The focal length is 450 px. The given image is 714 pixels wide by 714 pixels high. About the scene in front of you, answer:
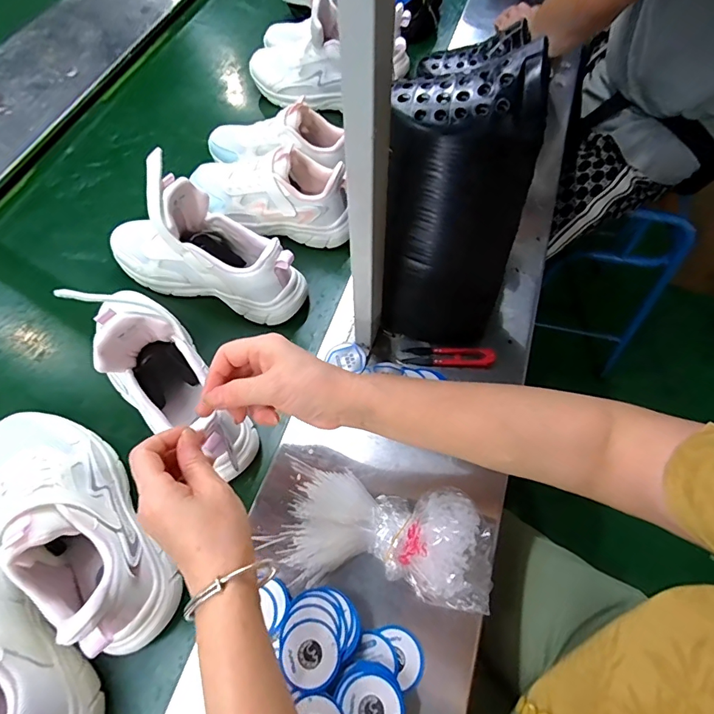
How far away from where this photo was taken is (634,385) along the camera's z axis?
1.43 metres

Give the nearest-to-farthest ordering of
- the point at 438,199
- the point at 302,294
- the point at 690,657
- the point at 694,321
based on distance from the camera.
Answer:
the point at 690,657
the point at 438,199
the point at 302,294
the point at 694,321

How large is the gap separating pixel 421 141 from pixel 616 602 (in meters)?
0.51

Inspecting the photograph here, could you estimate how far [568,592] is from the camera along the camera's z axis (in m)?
0.50

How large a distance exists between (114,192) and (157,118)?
0.18m

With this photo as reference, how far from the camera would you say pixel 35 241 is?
2.096 feet

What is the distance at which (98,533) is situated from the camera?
376mm

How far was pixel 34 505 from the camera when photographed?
1.224ft

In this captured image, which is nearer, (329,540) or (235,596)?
(235,596)

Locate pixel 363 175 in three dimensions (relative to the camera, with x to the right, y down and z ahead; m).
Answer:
(0.004, -0.126, 0.309)

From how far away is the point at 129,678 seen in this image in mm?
403

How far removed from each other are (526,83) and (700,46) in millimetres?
587

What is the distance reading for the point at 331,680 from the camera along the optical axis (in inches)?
13.62

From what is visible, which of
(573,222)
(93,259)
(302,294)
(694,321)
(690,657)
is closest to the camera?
(690,657)

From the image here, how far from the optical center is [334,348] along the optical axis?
1.743 ft

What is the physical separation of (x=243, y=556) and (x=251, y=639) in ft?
0.16

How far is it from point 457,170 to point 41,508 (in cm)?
44.5

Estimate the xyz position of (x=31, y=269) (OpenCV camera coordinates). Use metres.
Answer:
(-0.455, -0.123, 0.624)

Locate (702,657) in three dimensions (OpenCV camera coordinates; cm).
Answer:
(18.3, 15.9, 23.5)

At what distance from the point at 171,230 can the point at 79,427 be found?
237 millimetres

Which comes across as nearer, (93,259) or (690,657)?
(690,657)

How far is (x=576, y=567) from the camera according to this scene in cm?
51.9

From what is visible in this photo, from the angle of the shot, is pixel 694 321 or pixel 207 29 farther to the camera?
pixel 694 321
